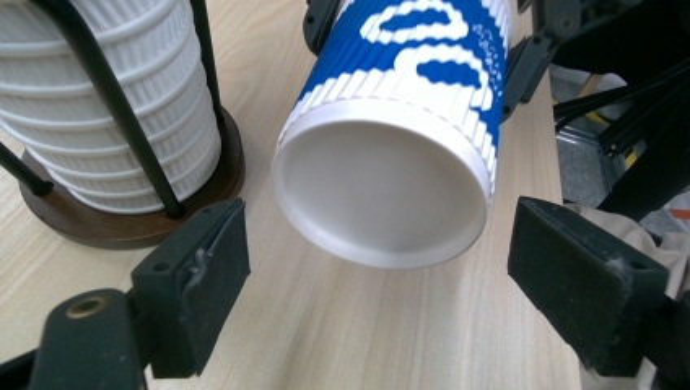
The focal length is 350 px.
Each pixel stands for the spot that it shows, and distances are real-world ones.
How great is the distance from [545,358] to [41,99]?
0.237 m

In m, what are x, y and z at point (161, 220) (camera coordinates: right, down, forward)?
(-0.090, 0.012, 0.172)

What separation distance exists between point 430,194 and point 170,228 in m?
0.137

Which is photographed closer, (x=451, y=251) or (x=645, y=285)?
(x=645, y=285)

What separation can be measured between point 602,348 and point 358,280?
125 millimetres

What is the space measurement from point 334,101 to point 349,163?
0.049 ft

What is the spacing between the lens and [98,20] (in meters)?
0.099

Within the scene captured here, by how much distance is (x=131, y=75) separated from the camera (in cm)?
11.5

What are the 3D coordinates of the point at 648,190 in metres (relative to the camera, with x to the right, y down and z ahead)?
(0.370, -0.005, 0.427)

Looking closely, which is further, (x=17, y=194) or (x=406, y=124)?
(x=17, y=194)

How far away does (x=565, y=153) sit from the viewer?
1.267 metres

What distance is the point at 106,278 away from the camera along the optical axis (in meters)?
0.164

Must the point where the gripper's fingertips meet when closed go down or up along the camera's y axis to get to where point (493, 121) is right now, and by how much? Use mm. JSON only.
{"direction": "up", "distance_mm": 27}

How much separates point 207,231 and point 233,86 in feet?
0.634

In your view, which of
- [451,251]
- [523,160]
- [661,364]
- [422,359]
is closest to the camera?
[661,364]

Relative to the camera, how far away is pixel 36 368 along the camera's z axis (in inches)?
1.87

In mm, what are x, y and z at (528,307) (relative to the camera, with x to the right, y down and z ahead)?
(99, 61, 191)

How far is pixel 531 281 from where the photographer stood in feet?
0.288

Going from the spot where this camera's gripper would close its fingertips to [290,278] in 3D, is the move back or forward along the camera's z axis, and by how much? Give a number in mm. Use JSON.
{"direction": "forward", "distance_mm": 65}

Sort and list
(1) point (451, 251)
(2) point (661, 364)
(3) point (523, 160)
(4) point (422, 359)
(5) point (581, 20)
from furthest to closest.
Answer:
(3) point (523, 160) > (4) point (422, 359) > (5) point (581, 20) > (1) point (451, 251) > (2) point (661, 364)

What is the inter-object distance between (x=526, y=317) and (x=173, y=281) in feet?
0.607

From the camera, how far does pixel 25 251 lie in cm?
16.4

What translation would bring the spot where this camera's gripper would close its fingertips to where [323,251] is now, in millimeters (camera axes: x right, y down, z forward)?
(-22, 22, 76)

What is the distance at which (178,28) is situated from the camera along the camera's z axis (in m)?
0.126

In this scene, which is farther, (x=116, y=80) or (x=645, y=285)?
(x=116, y=80)

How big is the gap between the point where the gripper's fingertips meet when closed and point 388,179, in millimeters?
29

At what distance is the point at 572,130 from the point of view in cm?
134.9
